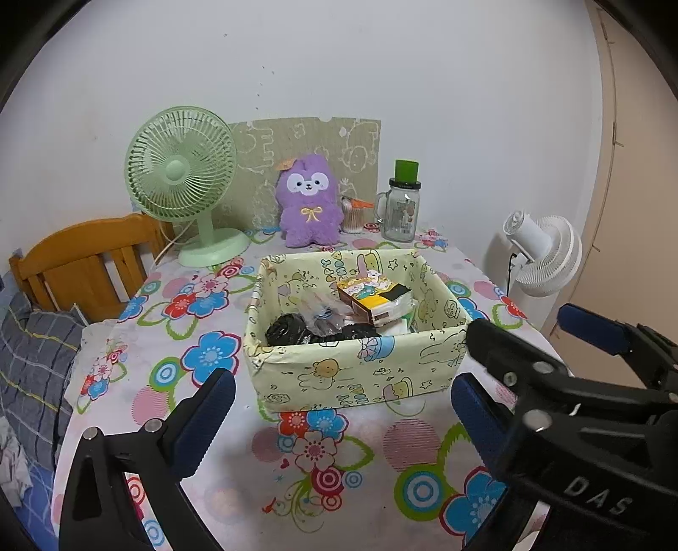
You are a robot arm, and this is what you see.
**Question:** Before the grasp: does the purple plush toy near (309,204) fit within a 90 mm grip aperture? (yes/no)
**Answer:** No.

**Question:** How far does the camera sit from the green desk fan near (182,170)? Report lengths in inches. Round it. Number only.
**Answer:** 13

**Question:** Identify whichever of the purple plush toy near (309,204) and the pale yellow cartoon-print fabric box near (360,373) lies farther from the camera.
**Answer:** purple plush toy

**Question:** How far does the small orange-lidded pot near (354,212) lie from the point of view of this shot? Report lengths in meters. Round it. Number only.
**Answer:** 0.58

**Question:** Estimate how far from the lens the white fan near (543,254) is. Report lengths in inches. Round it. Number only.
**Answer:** 24

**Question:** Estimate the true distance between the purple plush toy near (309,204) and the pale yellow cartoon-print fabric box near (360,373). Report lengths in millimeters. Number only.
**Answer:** 409

